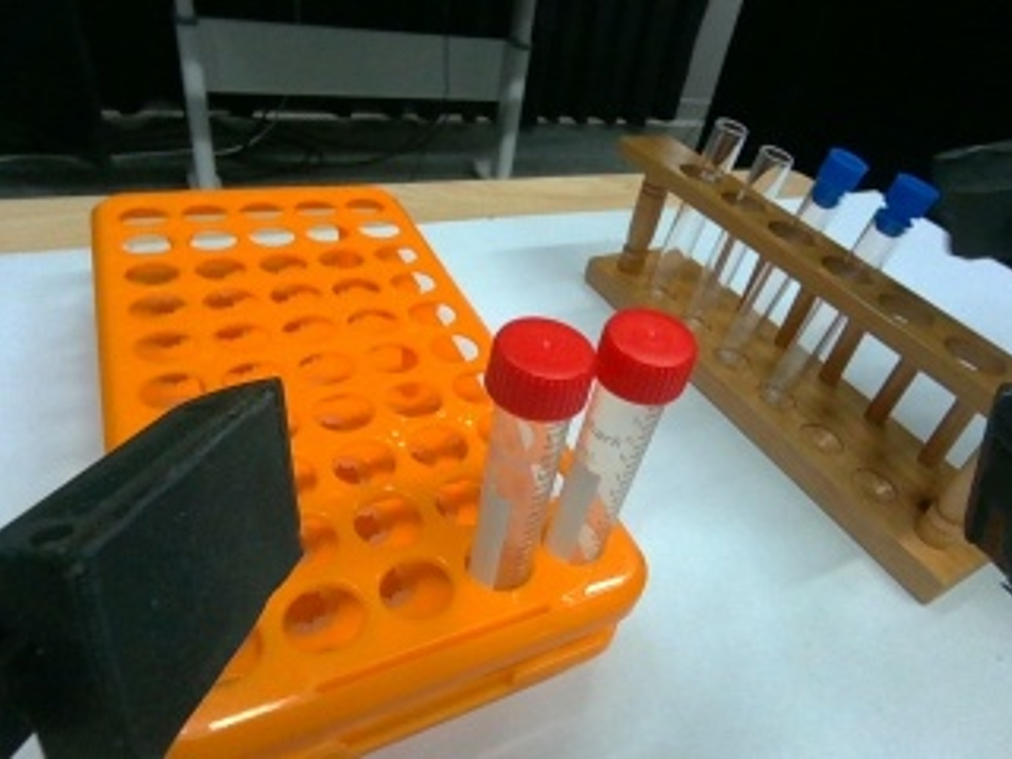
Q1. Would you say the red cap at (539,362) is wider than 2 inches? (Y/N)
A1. N

